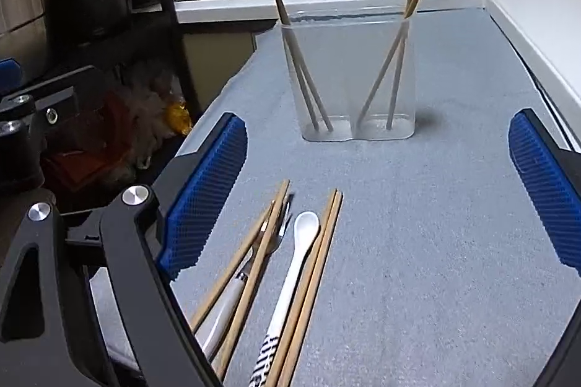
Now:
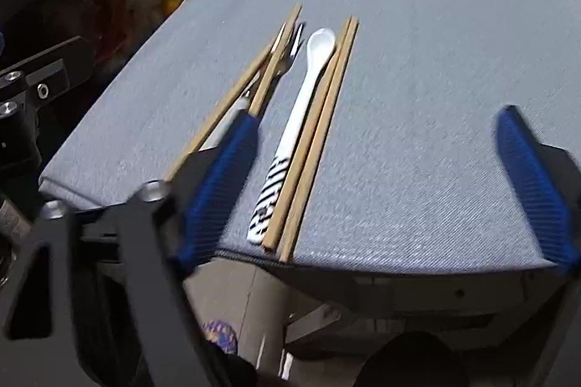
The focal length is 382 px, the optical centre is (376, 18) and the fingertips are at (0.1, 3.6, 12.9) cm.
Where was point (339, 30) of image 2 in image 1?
[324, 206]
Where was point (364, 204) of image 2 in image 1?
[339, 377]
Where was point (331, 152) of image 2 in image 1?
[313, 333]
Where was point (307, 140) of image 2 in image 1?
[293, 322]
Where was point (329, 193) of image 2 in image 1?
[311, 367]
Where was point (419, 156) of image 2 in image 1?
[386, 339]
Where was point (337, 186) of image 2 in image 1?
[318, 361]
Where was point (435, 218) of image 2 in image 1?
out of view
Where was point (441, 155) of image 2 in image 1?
[406, 338]
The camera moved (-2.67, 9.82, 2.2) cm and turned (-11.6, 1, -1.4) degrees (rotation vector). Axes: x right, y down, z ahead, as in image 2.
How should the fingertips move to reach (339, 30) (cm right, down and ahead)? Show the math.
In image 1: (324, 206)
Lens distortion: too large to triangulate
Depth by eye ≈ 34.8 cm
Right of the camera = (x - centre x) · depth / focal length = (339 - 376) · 34.8 / 382 = -3.4 cm
Down from the camera = (y - centre y) · depth / focal length = (30 - 18) · 34.8 / 382 = 1.1 cm
Offset = (right, down, depth) - fingertips = (-3.4, 1.1, 34.8) - (0.1, 3.6, 12.9) = (-3.5, -2.5, 21.9) cm
Would the fingertips close on that exact spot? no
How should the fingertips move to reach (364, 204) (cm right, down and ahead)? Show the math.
In image 1: (339, 377)
Lens distortion: too large to triangulate
Depth by eye ≈ 18.7 cm
Right of the camera ≈ -0.7 cm
Down from the camera ≈ 9.9 cm
Offset = (right, down, depth) - fingertips = (-0.7, 9.9, 18.7) - (0.1, 3.6, 12.9) = (-0.8, 6.3, 5.8) cm
Would the fingertips close on that exact spot? no
